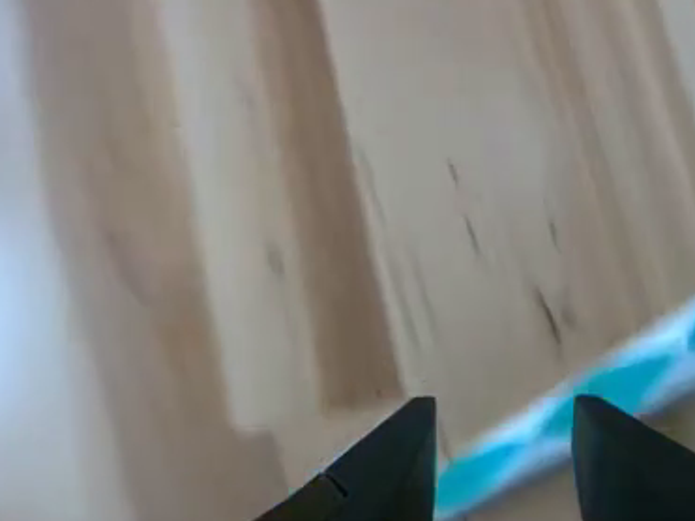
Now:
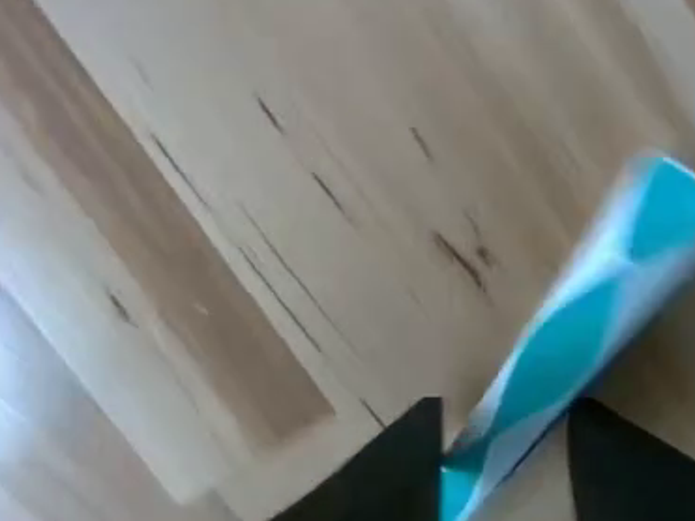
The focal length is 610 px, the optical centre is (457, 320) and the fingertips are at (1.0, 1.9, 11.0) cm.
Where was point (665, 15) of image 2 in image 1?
out of view
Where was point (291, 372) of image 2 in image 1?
[383, 353]
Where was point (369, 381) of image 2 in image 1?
[442, 379]
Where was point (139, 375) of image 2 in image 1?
[261, 316]
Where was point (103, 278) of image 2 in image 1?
[275, 238]
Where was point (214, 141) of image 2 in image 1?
[406, 177]
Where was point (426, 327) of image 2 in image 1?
[504, 355]
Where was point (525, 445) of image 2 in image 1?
[538, 468]
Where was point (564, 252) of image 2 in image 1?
[627, 333]
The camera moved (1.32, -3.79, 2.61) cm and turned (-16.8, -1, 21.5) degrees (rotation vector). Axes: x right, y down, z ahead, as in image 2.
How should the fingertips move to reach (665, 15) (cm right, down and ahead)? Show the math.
Same point in image 1: out of view, so can't triangulate
Depth ~ 9.0 cm
Right of the camera = (x - centre x) * depth / focal length = (665 - 457) * 9.0 / 610 = 3.1 cm
Down from the camera = (y - centre y) * depth / focal length = (15 - 320) * 9.0 / 610 = -4.5 cm
Offset = (right, down, depth) - fingertips = (3.1, -4.5, 9.0) - (1.0, 1.9, 11.0) = (2.1, -6.4, -2.0) cm
If I closed now, would that point be between the fingertips? no
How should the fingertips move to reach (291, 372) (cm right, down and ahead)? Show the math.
Same point in image 1: (383, 353)
Lens distortion: small
Corrected for the turn = (383, 353) rotated by (16.8, 1, -21.5) degrees = (376, 199)
Shift in y = 199 - 372 = -173 px
Pixels from centre = 199 - 320 = -121 px
Depth = (focal length * move down - pixels from centre * move ahead) / shift = (610 * (-3.79) - (-121) * 2.61) / (-173) = (-2311.9 - (-315.81)) / (-173) = -1996.09 / (-173) = 11.5 cm
Right of the camera = (x - centre x) * depth / focal length = (291 - 457) * 11.5 / 610 = -3.1 cm
Down from the camera = (y - centre y) * depth / focal length = (372 - 320) * 11.5 / 610 = 1.0 cm
Offset = (right, down, depth) - fingertips = (-3.1, 1.0, 11.5) - (1.0, 1.9, 11.0) = (-4.1, -0.9, 0.5) cm
If I closed now, would that point be between the fingertips? maybe
